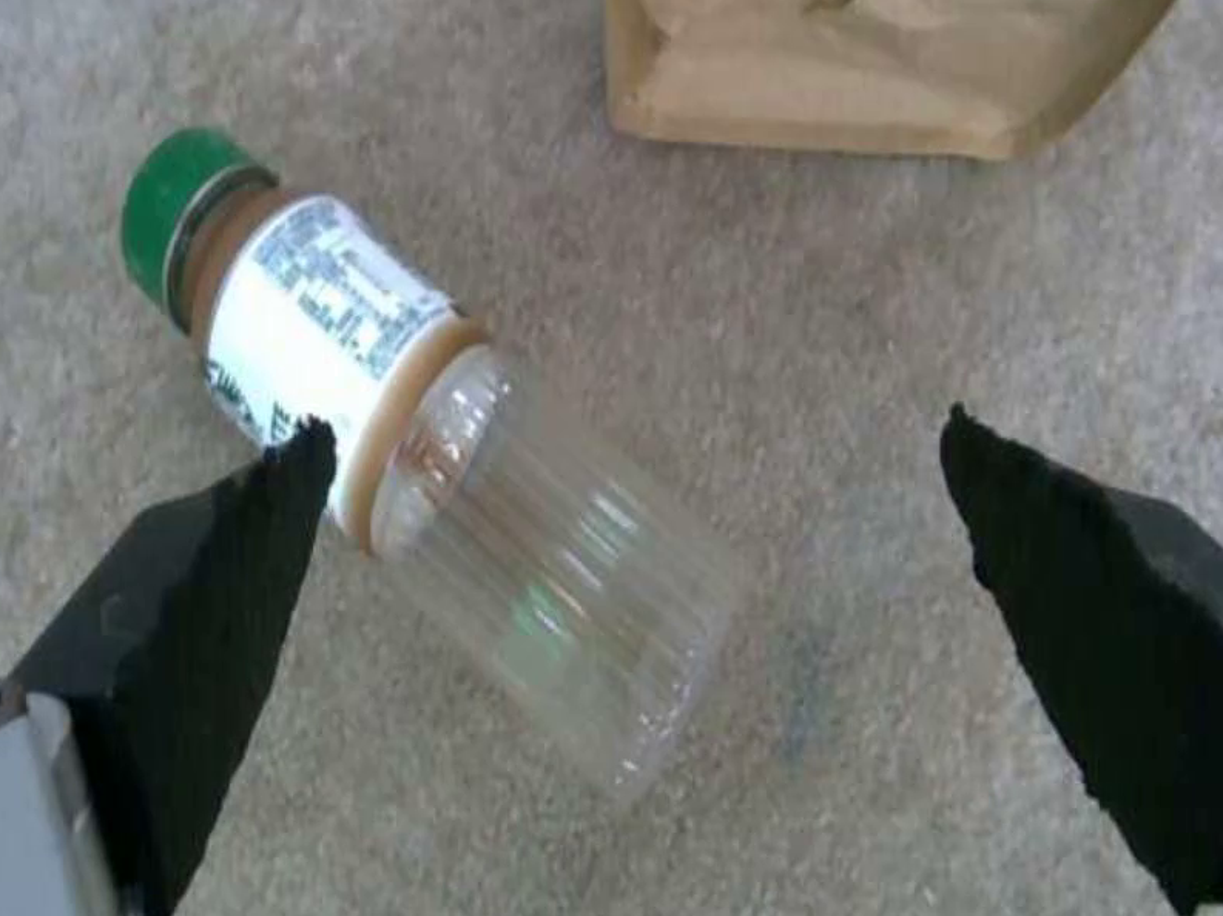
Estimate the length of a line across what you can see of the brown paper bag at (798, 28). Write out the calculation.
Actual span ≈ 13.7 cm
Opposite edges: (605, 28), (1154, 28)
Apparent span = 1154 − 605 = 549 px
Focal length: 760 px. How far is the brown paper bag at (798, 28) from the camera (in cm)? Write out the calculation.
Distance = focal length × actual span / apparent span = 760 × 13.7 / 549 = 19.0 cm
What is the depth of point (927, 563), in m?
0.210
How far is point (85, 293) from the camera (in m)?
0.229
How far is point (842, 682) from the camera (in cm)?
20.3
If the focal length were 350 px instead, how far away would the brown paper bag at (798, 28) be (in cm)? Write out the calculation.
Distance = focal length × actual span / apparent span = 350 × 13.7 / 549 = 8.7 cm
